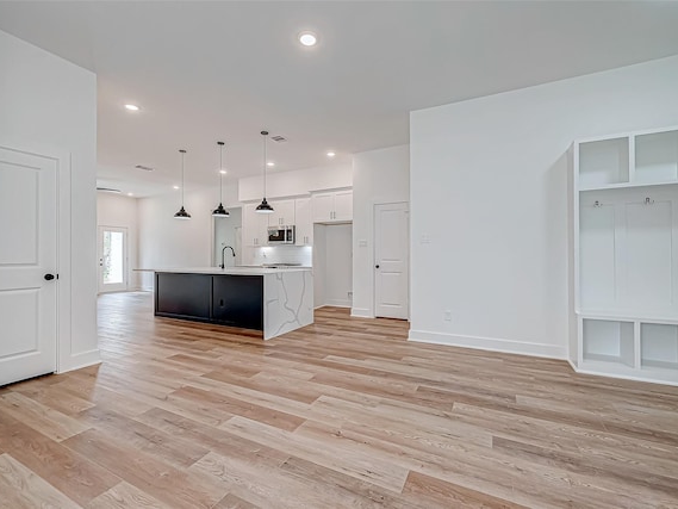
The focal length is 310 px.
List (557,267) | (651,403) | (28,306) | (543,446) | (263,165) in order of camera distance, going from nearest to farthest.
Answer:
(543,446)
(651,403)
(28,306)
(557,267)
(263,165)

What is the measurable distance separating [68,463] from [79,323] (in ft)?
6.22

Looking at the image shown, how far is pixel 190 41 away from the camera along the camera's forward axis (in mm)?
2774

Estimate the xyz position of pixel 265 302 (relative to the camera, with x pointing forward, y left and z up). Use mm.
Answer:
(4310, 1011, -652)

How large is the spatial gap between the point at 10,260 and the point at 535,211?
512 centimetres

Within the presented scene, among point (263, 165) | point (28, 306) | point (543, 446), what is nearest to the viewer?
point (543, 446)

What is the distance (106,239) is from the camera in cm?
976

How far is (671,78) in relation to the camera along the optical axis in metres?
2.93

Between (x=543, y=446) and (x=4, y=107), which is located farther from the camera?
(x=4, y=107)

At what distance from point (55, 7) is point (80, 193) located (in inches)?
60.5

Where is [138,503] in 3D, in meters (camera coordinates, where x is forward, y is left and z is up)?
(1.42, 0.90, -1.12)

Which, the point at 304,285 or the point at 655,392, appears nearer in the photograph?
the point at 655,392

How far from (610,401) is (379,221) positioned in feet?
12.9

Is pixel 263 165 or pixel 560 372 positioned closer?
pixel 560 372

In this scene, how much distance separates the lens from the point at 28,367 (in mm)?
2823

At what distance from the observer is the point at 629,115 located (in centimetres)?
307

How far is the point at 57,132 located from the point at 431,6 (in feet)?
11.6

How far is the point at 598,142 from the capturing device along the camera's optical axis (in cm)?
315

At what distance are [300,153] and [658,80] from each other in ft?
15.6

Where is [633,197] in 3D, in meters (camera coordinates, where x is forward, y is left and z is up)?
(3.02, -2.93, 0.57)

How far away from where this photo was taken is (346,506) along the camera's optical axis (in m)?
1.40

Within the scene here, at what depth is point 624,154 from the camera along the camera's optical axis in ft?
9.98

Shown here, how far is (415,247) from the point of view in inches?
163
